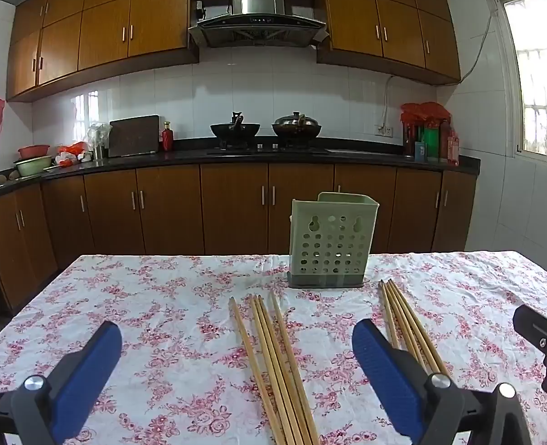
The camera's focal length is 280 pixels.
The estimated depth of the spot at (300, 209) from the camera is 0.370 m.
Looking through the camera, the floral tablecloth at (172, 323) is about 0.310 m away.
Along the camera's viewing axis, the dark kitchen counter at (286, 155) is 1.415 m out.
From the spot at (285, 123) to the green perforated utensil holder at (332, 241) it is 1.302 m.
The range from the camera to the spot at (425, 211) is 1.565 m.
Between the spot at (318, 366) and the green perforated utensil holder at (332, 241), the greater distance from the camera belongs to the green perforated utensil holder at (332, 241).
The camera sees the spot at (297, 212) at a depth of 0.372 m.
The photo places the spot at (285, 123) at a depth of 1.544 m.
